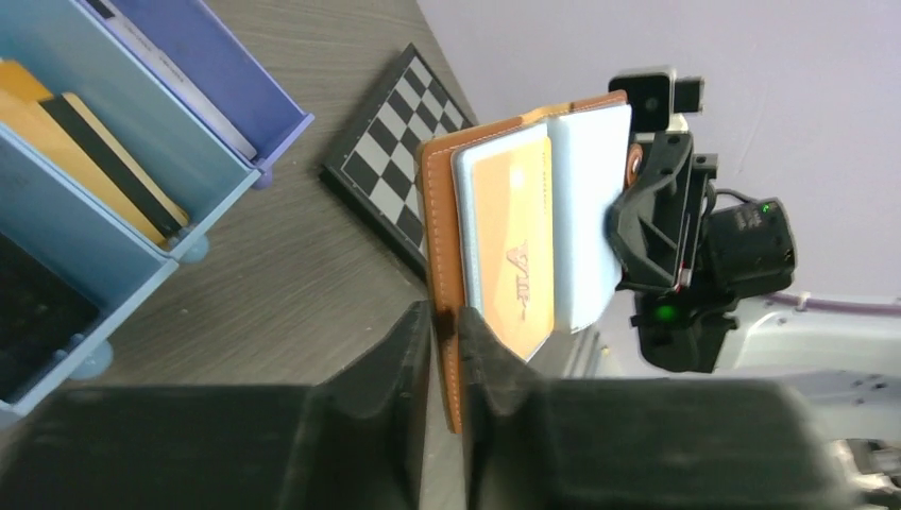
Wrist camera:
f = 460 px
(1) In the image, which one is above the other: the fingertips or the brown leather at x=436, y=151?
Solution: The brown leather at x=436, y=151.
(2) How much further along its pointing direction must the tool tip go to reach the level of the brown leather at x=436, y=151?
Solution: Around 2.6cm.
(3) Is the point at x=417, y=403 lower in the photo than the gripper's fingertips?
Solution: Yes.
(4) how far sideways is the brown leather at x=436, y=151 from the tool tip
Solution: Left 0.1cm.
